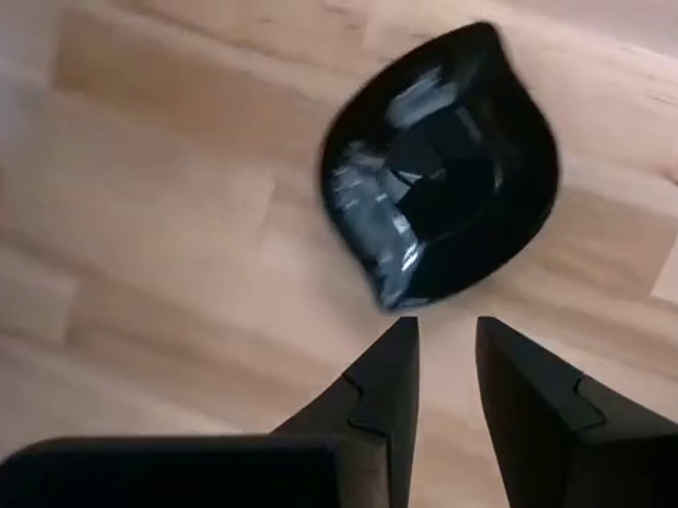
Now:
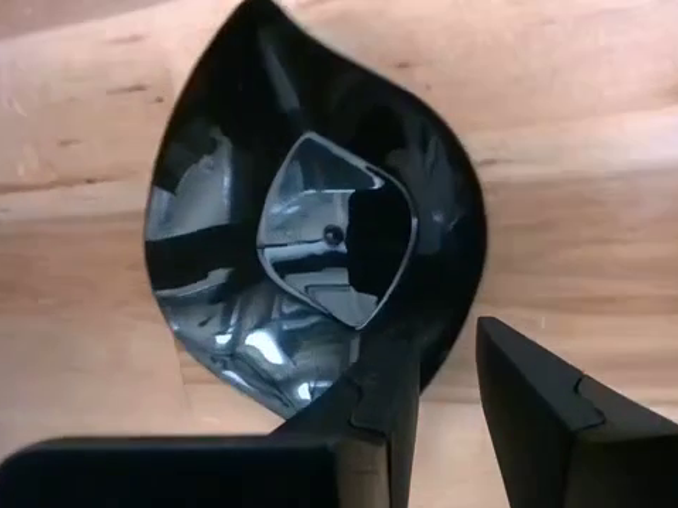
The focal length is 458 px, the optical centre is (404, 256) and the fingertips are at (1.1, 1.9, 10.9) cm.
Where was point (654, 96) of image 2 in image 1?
[649, 167]
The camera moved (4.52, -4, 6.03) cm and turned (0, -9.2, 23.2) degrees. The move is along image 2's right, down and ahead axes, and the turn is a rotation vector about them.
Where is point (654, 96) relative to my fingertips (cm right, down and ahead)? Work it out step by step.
Match in image 1: (649, 167)
Lens distortion: small
With the camera's turn undone = (649, 167) rotated by (0, 9.2, -23.2) degrees = (688, 44)
Disparity in y = 44 - 96 = -52 px
Pixels from centre = 44 - 256 = -212 px
Depth = (focal length * move down - pixels from centre * move ahead) / disparity = (458 * (-4) - (-212) * 6.03) / (-52) = (-1832 - (-1278.36)) / (-52) = -553.64 / (-52) = 10.6 cm
Right of the camera = (x - centre x) * depth / focal length = (654 - 404) * 10.6 / 458 = 5.8 cm
Down from the camera = (y - centre y) * depth / focal length = (96 - 256) * 10.6 / 458 = -3.7 cm
From the fingertips = (right, down, depth) - fingertips = (5.8, -3.7, 10.6) - (1.1, 1.9, 10.9) = (4.7, -5.6, -0.3) cm
Between the fingers? no
